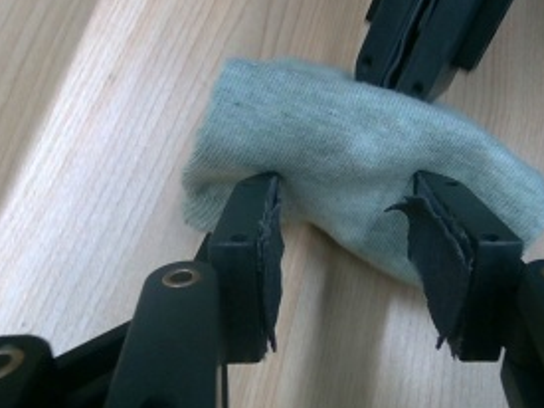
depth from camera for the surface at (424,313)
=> 12.2 centimeters.
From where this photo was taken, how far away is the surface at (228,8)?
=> 15.9 centimeters.
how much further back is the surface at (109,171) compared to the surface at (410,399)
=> 2.5 centimeters.
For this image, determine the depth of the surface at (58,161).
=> 14.1 centimeters.
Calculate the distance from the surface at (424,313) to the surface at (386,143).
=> 5.4 centimeters.
